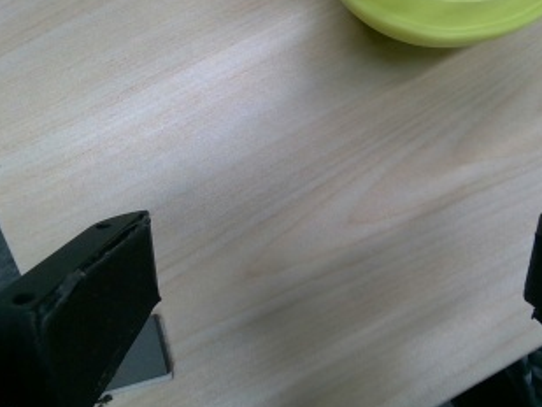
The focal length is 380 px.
**Question:** Q: distance between the spot at pixel [114, 255] and the spot at pixel [406, 99] (cm)? A rough figure will do.
**Answer:** 11 centimeters

**Question:** Depth of the spot at pixel [406, 99] from the viewer (cm)? A rough figure will do.
**Answer:** 14 centimeters

**Question:** What distance separates the spot at pixel [27, 172] from the camera (cm)? A rough figure will do.
**Answer:** 15 centimeters

**Question:** Which is closer to the camera if you compare the spot at pixel [114, 255] and the spot at pixel [462, 246]?
**Answer:** the spot at pixel [114, 255]

**Question:** whether the spot at pixel [28, 127] is farther from the viewer than the spot at pixel [430, 260]
**Answer:** yes

**Question:** Depth to the spot at pixel [281, 288], please. [cm] A rough figure will do.
**Answer:** 13 centimeters

**Question:** What distance separates the spot at pixel [462, 246] from the spot at pixel [28, 127] (cm)? A rough figure will do.
**Answer:** 17 centimeters

